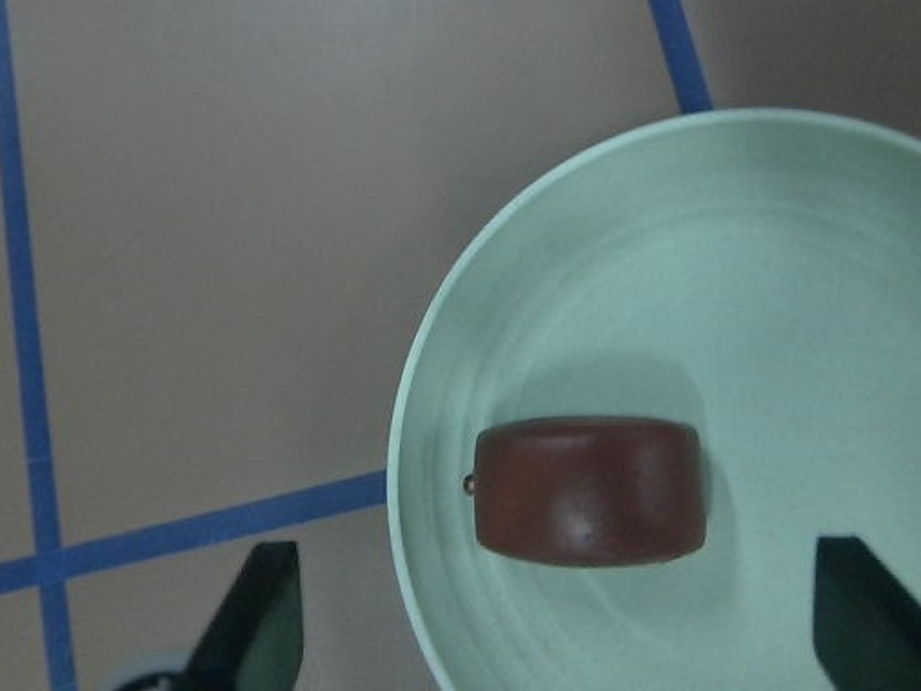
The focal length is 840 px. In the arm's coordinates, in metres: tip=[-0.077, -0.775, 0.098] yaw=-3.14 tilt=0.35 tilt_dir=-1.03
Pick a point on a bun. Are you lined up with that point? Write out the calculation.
Bun: pixel (591, 491)
Going straight down, the gripper lands at: (575, 526)
Gap right in the image ≈ 0.004 m
Gap up in the image ≈ 0.008 m
Image right, in the arm's axes = (cos(yaw), sin(yaw)) = (cos(-3.14), sin(-3.14)) = (-1.000, -0.002)
Image up, in the arm's axes = (-sin(yaw), cos(yaw)) = (0.002, -1.000)
Move = gap right × image right + gap up × image up = 0.004 × (-1.000, -0.002) + 0.008 × (0.002, -1.000) = (-0.004, -0.008) m
New position = tip + move = (-0.077, -0.775) + (-0.004, -0.008) = (-0.081, -0.783) m
Length of the move = √((-0.004)² + (-0.008)²) = 0.009 m
Lined up (within 0.02 m)? 0.009 < 0.02, so yes
